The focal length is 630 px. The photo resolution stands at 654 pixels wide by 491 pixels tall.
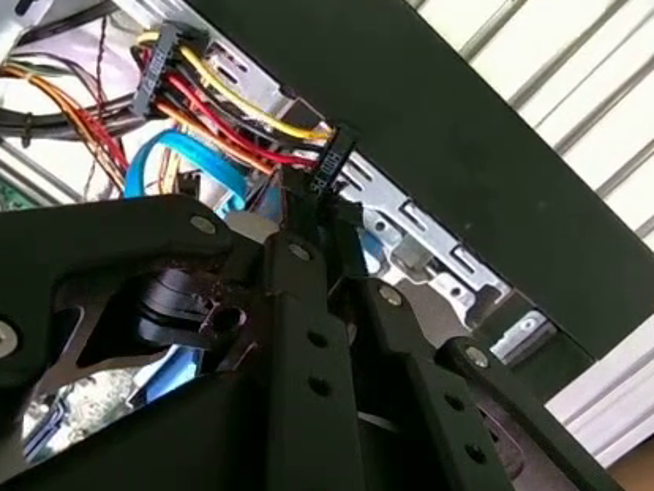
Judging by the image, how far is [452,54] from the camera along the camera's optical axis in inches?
6.84

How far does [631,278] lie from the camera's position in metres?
0.21

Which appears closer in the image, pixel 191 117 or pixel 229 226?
pixel 229 226

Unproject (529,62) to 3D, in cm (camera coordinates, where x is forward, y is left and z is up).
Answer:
(36.0, -11.2, 10.2)

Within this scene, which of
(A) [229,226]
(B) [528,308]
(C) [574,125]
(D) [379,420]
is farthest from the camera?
(C) [574,125]

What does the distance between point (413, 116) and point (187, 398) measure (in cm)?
12.2

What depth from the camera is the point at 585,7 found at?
351 millimetres

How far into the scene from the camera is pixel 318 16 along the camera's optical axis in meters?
0.17

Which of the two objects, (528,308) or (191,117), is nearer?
(191,117)

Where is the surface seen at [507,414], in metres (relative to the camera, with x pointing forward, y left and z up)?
(0.112, -0.032, -0.030)

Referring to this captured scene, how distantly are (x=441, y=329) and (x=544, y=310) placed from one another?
0.09 metres

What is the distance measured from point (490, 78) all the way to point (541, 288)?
0.628 feet

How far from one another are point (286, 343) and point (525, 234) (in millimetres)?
130

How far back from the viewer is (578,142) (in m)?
0.38

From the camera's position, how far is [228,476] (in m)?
0.07

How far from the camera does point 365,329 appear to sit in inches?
4.70

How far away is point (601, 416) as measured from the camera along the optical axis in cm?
46.9
